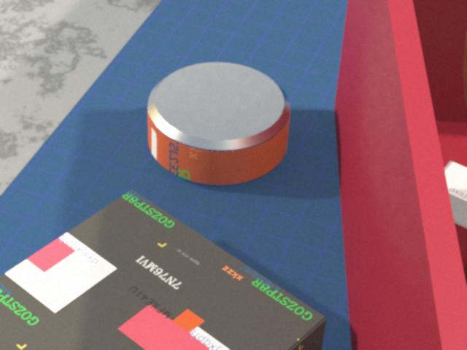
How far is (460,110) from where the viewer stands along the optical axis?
668mm

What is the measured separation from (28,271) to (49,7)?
5.017 feet

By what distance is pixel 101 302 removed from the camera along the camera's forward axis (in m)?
0.511

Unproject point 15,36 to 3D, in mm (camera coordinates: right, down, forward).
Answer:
(-393, -251, 1914)

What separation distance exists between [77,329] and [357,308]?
135mm

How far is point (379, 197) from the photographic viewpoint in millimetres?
462

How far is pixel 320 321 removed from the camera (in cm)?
50.8

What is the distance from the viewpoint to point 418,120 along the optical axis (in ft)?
1.309

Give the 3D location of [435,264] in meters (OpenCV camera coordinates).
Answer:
(0.065, 0.029, 0.342)

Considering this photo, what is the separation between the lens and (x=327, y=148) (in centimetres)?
65.4

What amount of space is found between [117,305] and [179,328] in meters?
0.033

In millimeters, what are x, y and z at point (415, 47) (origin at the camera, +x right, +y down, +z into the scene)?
(75, -53, 437)

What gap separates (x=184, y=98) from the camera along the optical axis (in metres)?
0.628

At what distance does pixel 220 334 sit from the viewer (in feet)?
1.636

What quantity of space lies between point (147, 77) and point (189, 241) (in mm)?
189

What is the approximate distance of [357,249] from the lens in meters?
0.530

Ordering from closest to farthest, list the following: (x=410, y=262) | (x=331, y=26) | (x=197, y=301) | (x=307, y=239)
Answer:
(x=410, y=262) < (x=197, y=301) < (x=307, y=239) < (x=331, y=26)

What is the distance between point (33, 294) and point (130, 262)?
0.166ft

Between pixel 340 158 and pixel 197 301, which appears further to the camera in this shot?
pixel 340 158

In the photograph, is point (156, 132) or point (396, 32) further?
point (156, 132)

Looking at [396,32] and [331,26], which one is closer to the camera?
[396,32]

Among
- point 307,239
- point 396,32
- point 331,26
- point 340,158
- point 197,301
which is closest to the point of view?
point 396,32

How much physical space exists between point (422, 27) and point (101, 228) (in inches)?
8.98
